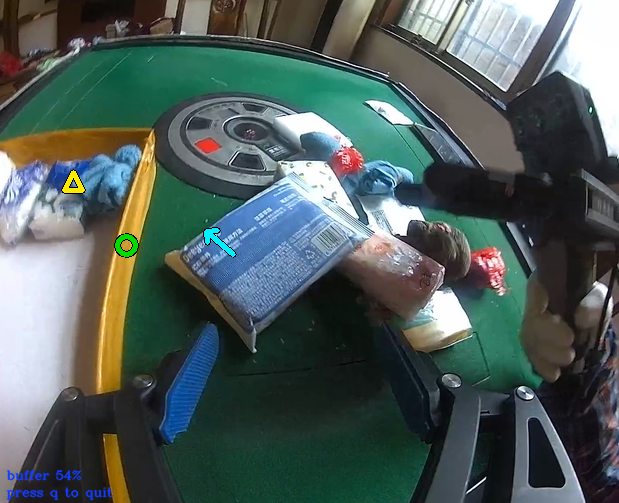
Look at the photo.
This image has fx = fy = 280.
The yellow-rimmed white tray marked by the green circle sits 141 mm from the camera.
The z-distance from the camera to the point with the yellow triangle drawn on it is 148 mm.
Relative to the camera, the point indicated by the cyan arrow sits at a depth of 170 mm.
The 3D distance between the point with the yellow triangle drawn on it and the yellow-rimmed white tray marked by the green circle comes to 84 mm.
